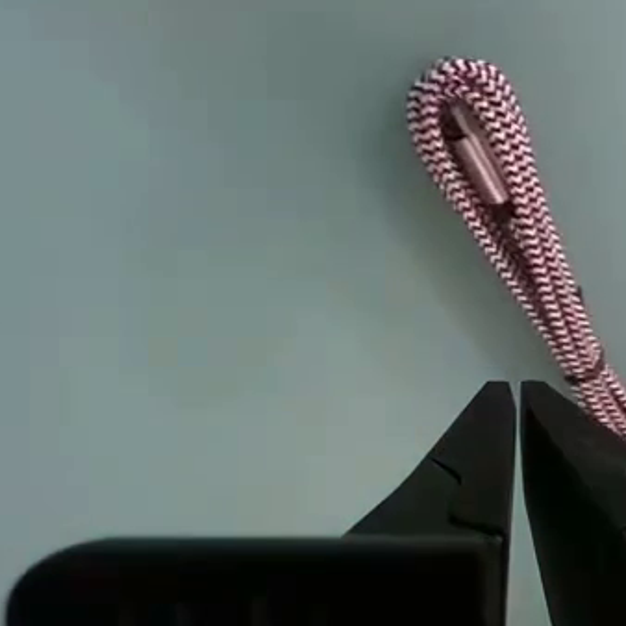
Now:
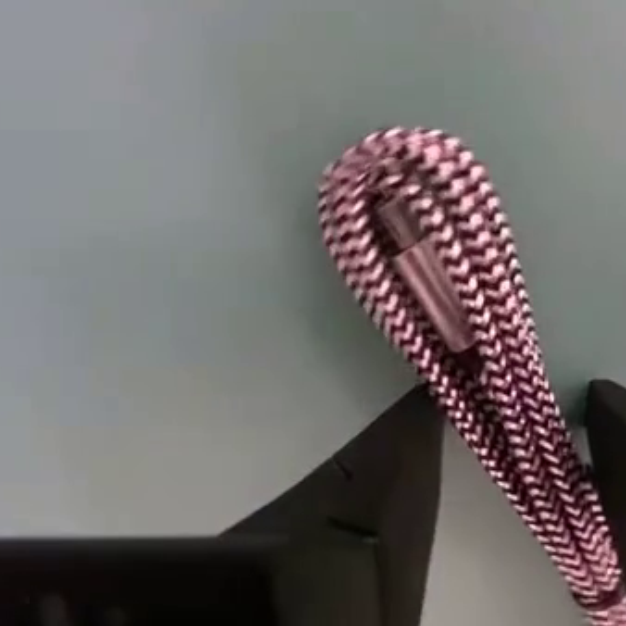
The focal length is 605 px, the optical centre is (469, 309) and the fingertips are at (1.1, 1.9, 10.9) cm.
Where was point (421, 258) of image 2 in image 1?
[476, 140]
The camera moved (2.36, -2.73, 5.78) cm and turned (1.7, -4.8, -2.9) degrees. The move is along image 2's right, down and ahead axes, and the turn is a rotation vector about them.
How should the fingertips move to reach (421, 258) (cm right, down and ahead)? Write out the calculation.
Match in image 1: (476, 140)
Lens distortion: small
Without the rotation = (476, 140) rotated by (-1.7, 4.8, 2.9) degrees = (535, 160)
Disparity in x = 535 - 421 = 114 px
Pixels from centre = 535 - 469 = 66 px
Depth = (focal length * move right - pixels from centre * move ahead) / disparity = (605 * 2.36 - 66 * 5.78) / 114 = (1427.8 - 381.48) / 114 = 1046.32 / 114 = 9.2 cm
Right of the camera = (x - centre x) * depth / focal length = (421 - 469) * 9.2 / 605 = -0.7 cm
Down from the camera = (y - centre y) * depth / focal length = (258 - 309) * 9.2 / 605 = -0.8 cm
From the fingertips = (right, down, depth) - fingertips = (-0.7, -0.8, 9.2) - (1.1, 1.9, 10.9) = (-1.8, -2.7, -1.7) cm
Between the fingers? no
